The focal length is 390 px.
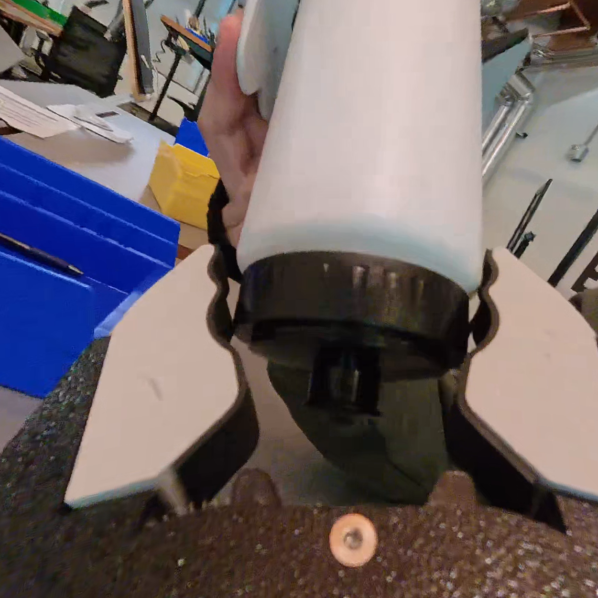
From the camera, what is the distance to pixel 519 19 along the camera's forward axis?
2996 millimetres

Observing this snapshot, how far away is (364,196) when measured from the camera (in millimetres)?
90

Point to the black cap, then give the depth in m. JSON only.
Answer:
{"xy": [352, 306], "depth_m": 0.088}

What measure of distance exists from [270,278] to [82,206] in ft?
1.399

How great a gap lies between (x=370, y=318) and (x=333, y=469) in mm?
331

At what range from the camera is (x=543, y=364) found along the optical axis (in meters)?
0.073

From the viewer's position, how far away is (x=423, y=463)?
315mm

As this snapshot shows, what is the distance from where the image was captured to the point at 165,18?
7.968ft

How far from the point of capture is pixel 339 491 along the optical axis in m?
0.355

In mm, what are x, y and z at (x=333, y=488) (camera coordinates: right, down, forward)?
(37, 169, 357)

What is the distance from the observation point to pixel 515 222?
317.6 centimetres

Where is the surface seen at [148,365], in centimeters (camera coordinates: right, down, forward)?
(-2.9, 1.3, 8.5)

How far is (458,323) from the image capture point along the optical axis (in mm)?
96
